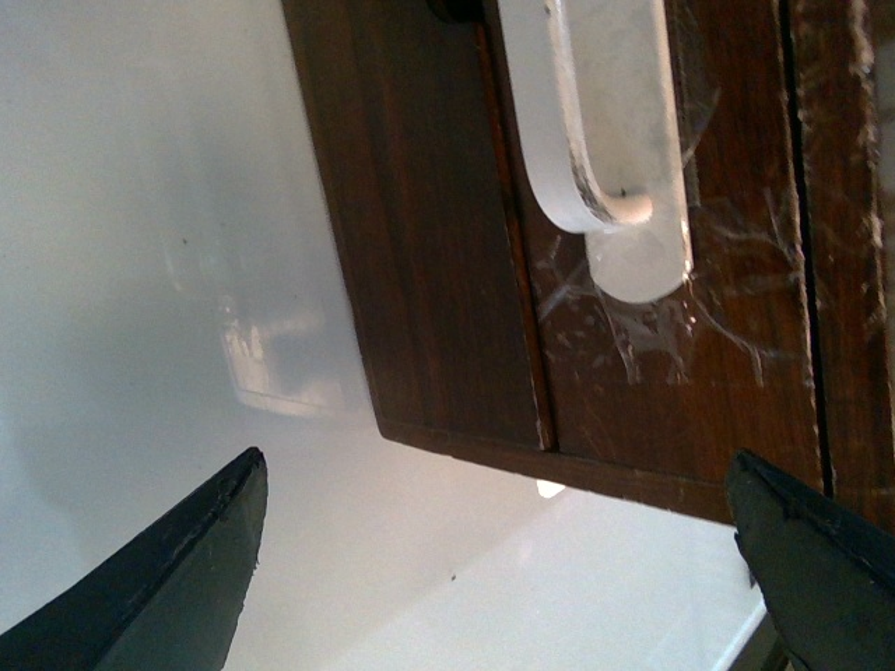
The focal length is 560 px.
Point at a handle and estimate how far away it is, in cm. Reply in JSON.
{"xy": [617, 118], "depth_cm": 14.0}
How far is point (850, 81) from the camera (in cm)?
11.0
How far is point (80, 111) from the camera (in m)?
0.204
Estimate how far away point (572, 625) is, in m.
0.405
